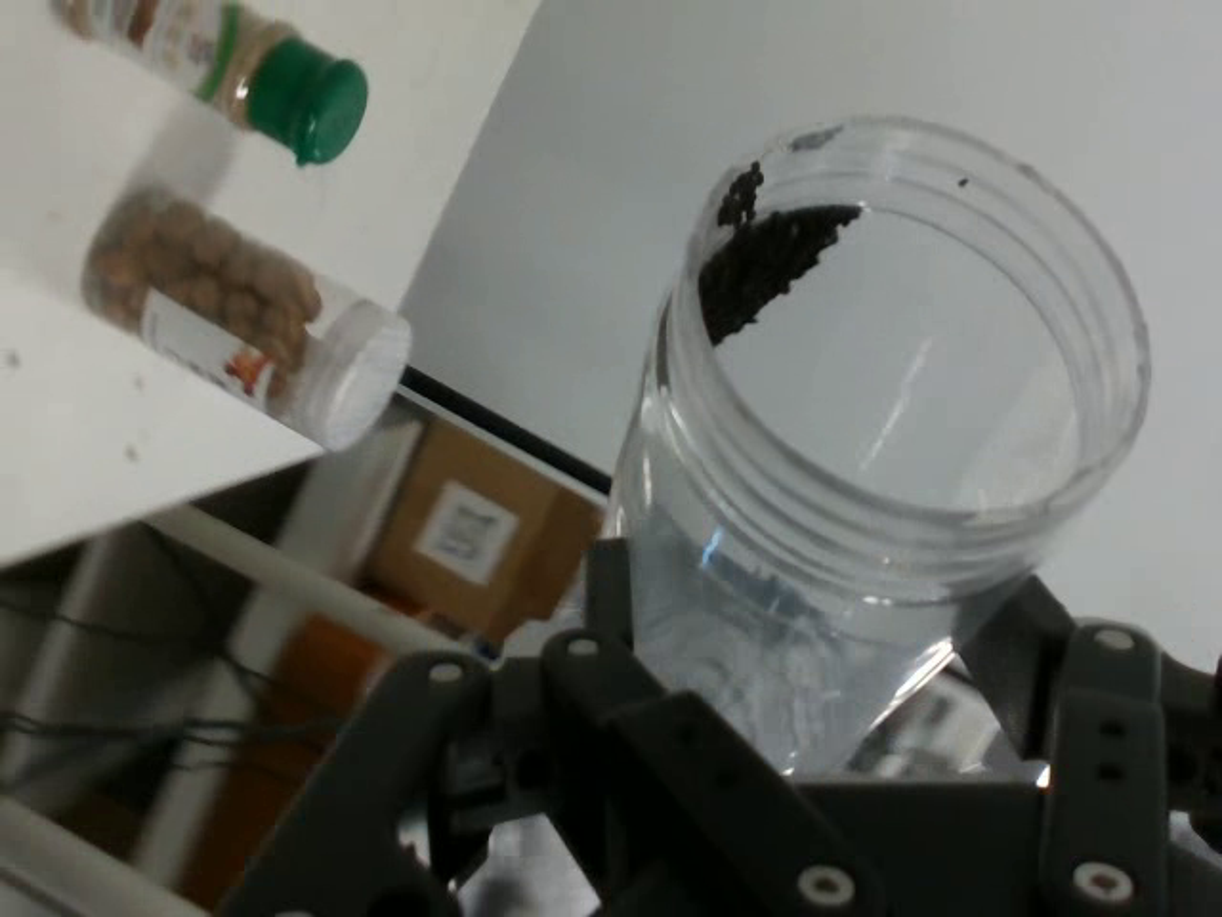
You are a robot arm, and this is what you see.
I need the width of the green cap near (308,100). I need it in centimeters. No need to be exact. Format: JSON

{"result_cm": 4}

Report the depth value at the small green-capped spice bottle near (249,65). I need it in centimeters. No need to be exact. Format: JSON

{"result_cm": 37}

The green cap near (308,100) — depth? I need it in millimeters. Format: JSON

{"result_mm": 368}

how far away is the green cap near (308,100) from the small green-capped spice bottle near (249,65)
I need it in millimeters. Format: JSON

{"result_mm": 22}

